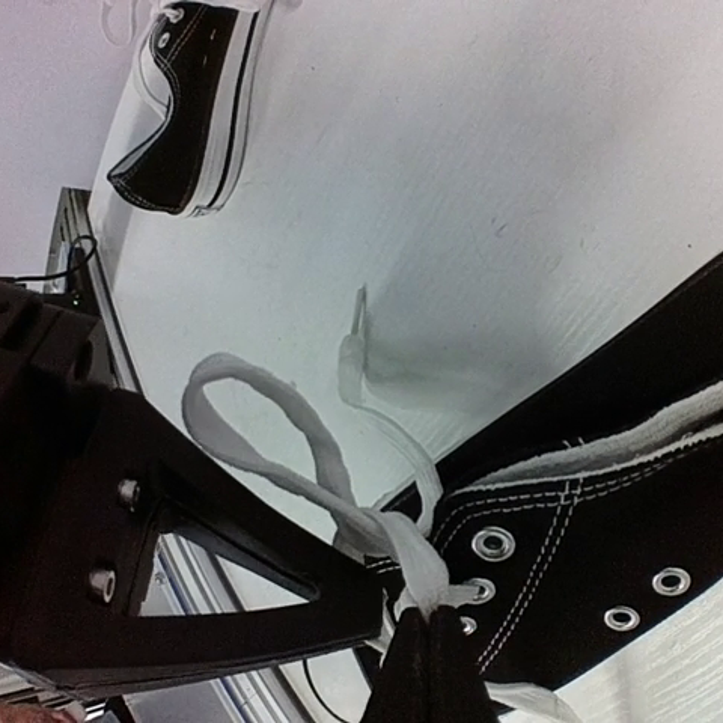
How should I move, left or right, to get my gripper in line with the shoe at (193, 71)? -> left
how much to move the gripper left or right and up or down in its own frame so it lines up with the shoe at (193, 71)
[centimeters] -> 13.6 cm left, then 12.7 cm up
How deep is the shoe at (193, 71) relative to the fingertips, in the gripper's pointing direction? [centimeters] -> about 22.8 cm
